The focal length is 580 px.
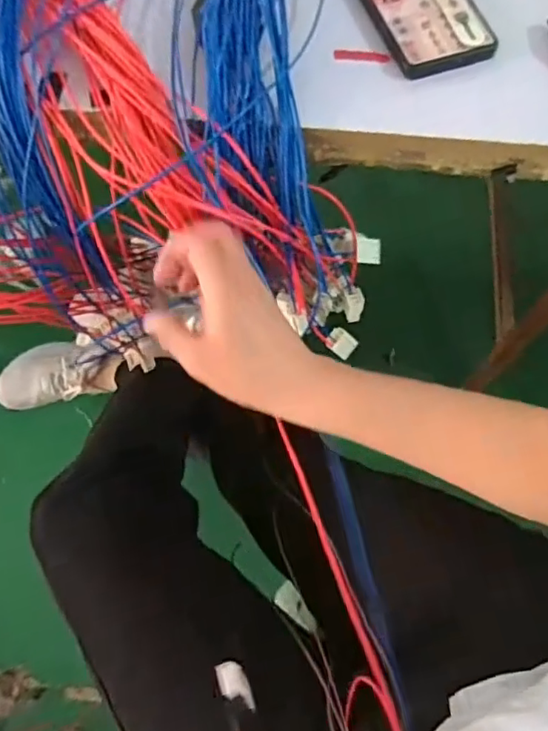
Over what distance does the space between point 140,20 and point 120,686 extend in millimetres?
533

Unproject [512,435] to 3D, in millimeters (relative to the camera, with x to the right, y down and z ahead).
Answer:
(166, 48, 394)

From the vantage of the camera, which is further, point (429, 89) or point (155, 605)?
point (155, 605)

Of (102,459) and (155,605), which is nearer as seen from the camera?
(155,605)

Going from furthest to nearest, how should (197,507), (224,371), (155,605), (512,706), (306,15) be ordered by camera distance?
(197,507), (155,605), (306,15), (224,371), (512,706)

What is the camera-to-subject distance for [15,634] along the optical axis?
1085 millimetres

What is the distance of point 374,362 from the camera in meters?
1.129

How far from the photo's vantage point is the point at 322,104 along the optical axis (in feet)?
1.330

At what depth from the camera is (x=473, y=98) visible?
39.7 cm

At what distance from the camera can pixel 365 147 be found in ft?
1.336

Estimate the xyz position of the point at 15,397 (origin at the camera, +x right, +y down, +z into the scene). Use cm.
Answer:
(-44.1, 5.1, 104.2)

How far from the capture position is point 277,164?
1.318ft

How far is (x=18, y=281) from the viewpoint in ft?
1.694

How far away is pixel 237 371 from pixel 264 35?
0.235 m

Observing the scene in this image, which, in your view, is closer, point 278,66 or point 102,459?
point 278,66

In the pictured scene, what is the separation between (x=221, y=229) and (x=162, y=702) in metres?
0.405

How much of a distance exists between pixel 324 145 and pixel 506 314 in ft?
1.981

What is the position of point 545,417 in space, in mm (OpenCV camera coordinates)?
(189, 36, 392)

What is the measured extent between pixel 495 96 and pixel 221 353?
10.63 inches

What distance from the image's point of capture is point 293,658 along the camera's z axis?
21.33 inches

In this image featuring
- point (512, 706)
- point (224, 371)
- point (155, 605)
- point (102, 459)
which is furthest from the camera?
point (102, 459)

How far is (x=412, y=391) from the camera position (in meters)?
0.403

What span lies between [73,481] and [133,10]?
0.427 m
